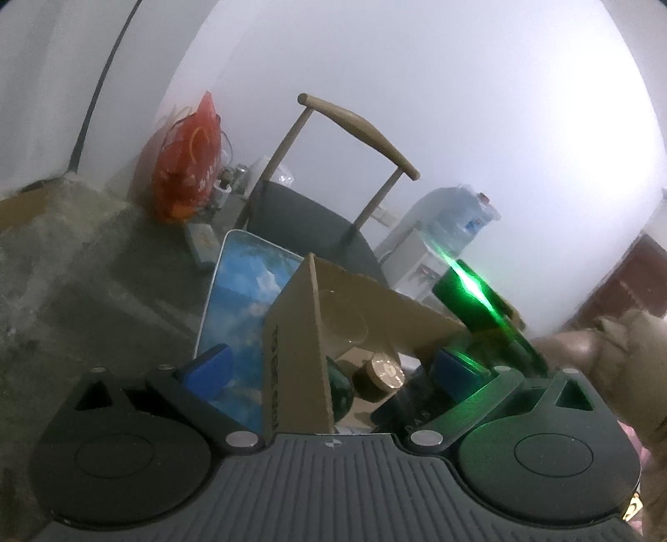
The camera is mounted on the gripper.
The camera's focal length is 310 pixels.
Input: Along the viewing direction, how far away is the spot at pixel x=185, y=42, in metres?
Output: 0.680 m
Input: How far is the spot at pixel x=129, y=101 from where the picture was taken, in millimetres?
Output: 765 mm
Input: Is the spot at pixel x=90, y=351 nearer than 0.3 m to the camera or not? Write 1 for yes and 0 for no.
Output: 0
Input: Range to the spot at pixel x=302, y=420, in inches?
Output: 8.8 in
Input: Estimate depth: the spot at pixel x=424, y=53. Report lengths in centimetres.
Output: 117.3 cm
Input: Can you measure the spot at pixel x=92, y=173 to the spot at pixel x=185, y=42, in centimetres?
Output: 61.4 cm
